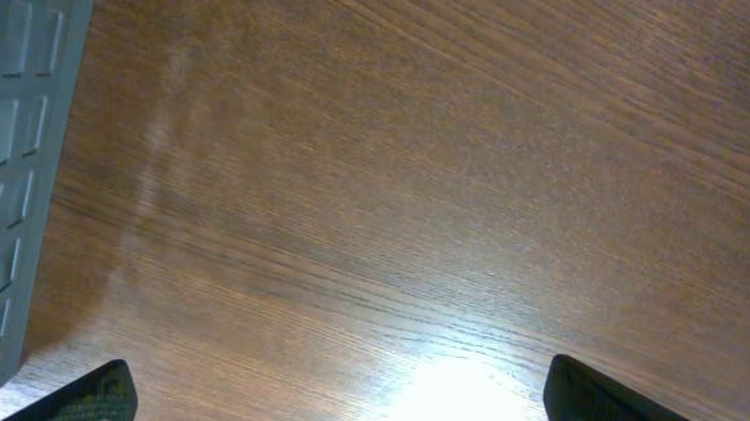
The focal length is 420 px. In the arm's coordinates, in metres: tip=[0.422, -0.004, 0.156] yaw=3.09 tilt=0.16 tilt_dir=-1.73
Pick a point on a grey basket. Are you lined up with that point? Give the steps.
Grey basket: at (4, 43)
Spot straight below the gripper: (337, 209)
Gap right in the image ≈ -0.117 m
Gap up in the image ≈ 0.080 m
Image right, in the arm's axes = (cos(yaw), sin(yaw)) = (cos(3.09), sin(3.09)) = (-0.999, 0.052)
Image up, in the arm's axes = (-sin(yaw), cos(yaw)) = (-0.052, -0.999)
Move = gap right × image right + gap up × image up = -0.117 × (-0.999, 0.052) + 0.080 × (-0.052, -0.999) = (0.113, -0.086) m
New position = tip + move = (0.422, -0.004) + (0.113, -0.086) = (0.535, -0.090) m
Distance to move = √(0.113² + (-0.086)²) = 0.142 m
Lined up (within 0.02 m)? 0.142 ≥ 0.02, so no
